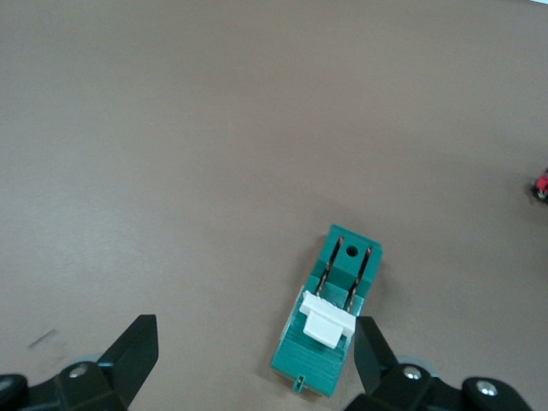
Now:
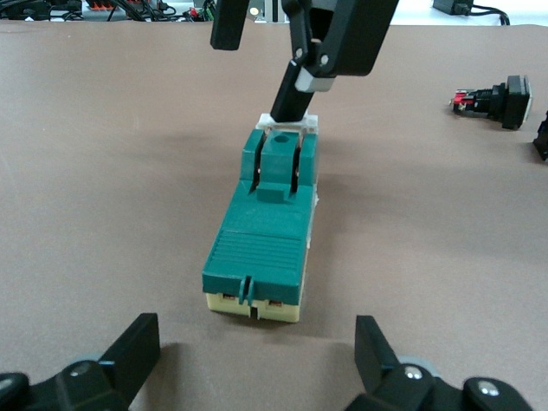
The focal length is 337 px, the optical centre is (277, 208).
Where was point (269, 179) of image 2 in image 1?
[334, 283]
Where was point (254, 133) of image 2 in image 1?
[331, 234]
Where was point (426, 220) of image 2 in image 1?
[449, 328]
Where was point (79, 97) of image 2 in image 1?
[179, 77]
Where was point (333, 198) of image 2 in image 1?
[382, 281]
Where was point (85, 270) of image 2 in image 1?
[189, 307]
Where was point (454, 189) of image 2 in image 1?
[488, 299]
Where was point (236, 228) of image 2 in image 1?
[301, 329]
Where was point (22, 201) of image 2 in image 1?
[141, 218]
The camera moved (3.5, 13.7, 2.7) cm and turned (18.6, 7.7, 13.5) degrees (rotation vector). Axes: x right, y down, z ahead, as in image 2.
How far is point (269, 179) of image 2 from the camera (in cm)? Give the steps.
In image 1: (334, 283)
Lens distortion: small
With the camera's turn undone = (334, 283) rotated by (-18.6, -7.7, -13.5) degrees = (324, 395)
Parallax in y = 395 - 179 = 216 px
Pixels from centre = 395 - 208 = 187 px
Depth = (focal length * move down - pixels from centre * move ahead) / parallax = (337 * 13.7 - 187 * 2.7) / 216 = (4616.9 - 504.9) / 216 = 4112 / 216 = 19.0 cm
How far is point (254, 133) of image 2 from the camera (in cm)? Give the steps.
In image 1: (331, 234)
Lens distortion: small
With the camera's turn undone = (331, 234) rotated by (-18.6, -7.7, -13.5) degrees = (306, 340)
Parallax in y = 340 - 133 = 207 px
Pixels from centre = 340 - 208 = 132 px
Depth = (focal length * move down - pixels from centre * move ahead) / parallax = (337 * 13.7 - 132 * 2.7) / 207 = (4616.9 - 356.4) / 207 = 4260.5 / 207 = 20.6 cm
